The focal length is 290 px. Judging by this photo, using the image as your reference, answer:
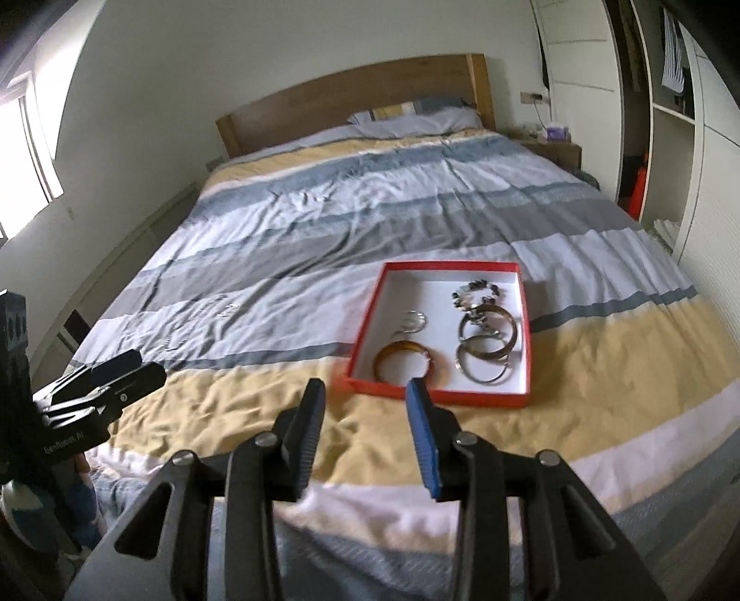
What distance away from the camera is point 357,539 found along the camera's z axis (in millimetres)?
194

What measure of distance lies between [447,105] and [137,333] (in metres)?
1.814

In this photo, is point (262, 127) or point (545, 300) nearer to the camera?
point (545, 300)

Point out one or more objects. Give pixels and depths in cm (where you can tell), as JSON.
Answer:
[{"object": "nightstand", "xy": [555, 148], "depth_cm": 121.3}, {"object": "pillow", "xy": [436, 105], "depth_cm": 131.6}, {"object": "wooden headboard", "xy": [370, 93], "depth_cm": 137.4}, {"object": "amber bangle", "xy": [407, 353]}, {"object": "dark beaded bracelet", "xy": [476, 288]}, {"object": "window", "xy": [23, 153]}]

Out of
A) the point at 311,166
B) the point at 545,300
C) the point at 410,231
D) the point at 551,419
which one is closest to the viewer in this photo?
the point at 551,419

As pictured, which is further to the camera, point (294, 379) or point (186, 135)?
point (186, 135)

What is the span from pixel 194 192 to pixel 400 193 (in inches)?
78.91

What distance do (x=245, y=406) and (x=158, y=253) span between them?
0.995 m

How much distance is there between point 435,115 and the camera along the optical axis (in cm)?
127.3

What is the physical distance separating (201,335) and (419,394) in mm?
504

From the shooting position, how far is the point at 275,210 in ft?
2.856

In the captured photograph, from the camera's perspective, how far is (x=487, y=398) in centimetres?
26.2

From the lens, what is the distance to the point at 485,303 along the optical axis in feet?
1.205

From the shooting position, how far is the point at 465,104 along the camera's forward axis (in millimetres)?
1324

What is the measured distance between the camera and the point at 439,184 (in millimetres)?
717

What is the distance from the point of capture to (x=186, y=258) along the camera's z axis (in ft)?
2.598

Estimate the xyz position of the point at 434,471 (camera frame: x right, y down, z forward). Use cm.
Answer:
(2.0, 4.7, 7.1)

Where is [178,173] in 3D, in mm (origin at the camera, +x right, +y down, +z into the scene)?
(-1462, -1073, 1666)
